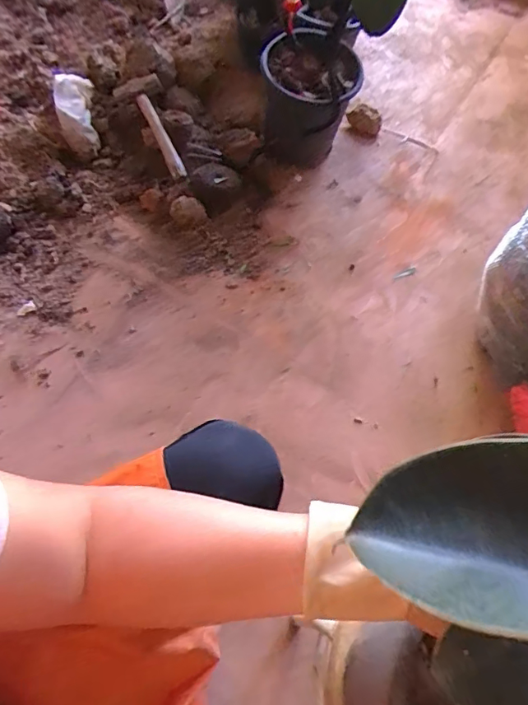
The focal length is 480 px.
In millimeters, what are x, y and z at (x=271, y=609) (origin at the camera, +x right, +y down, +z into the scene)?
(5, 175, 328)

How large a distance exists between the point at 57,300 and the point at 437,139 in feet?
3.582

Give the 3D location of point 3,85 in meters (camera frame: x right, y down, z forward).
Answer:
(-0.683, -0.700, 1.263)

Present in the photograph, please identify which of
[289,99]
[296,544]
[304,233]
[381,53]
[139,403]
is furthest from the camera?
[381,53]

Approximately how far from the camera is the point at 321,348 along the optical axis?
1068mm

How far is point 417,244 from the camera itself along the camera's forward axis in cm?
119.8

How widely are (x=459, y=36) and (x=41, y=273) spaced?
1.422 metres

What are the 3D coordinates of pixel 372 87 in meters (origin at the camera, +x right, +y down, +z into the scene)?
(0.314, -0.762, 1.387)

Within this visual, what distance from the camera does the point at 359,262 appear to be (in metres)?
1.188

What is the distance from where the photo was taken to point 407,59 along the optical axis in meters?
1.452

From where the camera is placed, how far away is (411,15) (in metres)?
1.537

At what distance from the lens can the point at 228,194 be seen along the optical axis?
1211mm

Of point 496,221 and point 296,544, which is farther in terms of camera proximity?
point 496,221

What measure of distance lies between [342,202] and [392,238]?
18.1cm

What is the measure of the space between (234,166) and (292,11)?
0.375m

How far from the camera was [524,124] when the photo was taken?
4.471 feet

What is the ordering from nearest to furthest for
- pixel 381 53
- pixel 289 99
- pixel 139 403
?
pixel 139 403
pixel 289 99
pixel 381 53

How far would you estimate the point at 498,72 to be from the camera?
1.432 metres

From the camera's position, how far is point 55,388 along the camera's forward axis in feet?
3.253

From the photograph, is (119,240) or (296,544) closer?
(296,544)

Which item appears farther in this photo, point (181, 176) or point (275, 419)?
point (181, 176)

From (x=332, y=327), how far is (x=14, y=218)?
840 millimetres

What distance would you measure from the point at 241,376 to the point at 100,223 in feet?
1.823
